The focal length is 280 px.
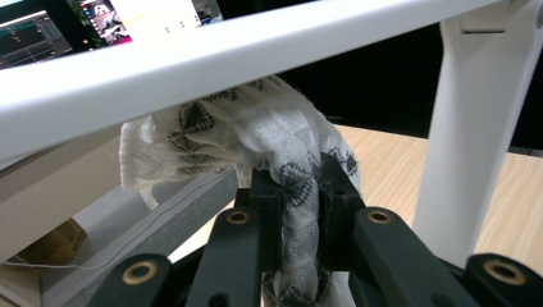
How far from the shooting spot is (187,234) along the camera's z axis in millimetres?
1455

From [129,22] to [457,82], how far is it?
1.920 metres

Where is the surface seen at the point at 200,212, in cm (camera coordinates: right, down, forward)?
(-40.1, 33.4, 157.1)

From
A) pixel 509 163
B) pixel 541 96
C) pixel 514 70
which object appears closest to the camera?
pixel 514 70

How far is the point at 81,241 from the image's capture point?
1.698m

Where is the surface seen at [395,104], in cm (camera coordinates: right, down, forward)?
(53.6, -21.6, 120.0)

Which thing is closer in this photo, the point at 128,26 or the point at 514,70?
the point at 514,70

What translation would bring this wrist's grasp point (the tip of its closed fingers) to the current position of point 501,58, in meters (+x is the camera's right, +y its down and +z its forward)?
(0.099, -0.053, 0.017)

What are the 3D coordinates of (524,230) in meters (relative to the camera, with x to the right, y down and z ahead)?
(0.294, 0.089, 0.321)

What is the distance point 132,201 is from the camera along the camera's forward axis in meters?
1.910

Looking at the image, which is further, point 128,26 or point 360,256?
point 128,26

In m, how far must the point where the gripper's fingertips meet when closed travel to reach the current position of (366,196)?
0.359

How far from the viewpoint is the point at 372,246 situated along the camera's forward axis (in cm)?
6.1

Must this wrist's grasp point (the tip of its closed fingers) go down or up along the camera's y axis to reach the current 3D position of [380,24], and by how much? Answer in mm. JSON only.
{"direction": "up", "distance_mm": 43}

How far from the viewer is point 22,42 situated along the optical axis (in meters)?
1.380

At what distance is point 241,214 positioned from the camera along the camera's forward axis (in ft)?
0.235

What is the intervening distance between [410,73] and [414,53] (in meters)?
0.081

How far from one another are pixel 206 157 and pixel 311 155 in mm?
36

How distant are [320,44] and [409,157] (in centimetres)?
47.3

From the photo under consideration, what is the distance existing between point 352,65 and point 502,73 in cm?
119.0

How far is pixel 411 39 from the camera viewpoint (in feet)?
3.309

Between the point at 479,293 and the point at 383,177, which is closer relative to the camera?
the point at 479,293

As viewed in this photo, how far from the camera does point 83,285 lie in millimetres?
1392

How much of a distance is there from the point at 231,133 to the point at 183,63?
0.038 metres

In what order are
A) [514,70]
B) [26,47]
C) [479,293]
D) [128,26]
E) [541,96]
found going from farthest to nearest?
[128,26] > [26,47] > [541,96] > [514,70] > [479,293]

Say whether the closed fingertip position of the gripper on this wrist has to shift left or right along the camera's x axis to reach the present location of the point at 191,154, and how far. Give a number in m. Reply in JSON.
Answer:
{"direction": "left", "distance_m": 0.037}

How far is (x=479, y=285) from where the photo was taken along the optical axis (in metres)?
0.054
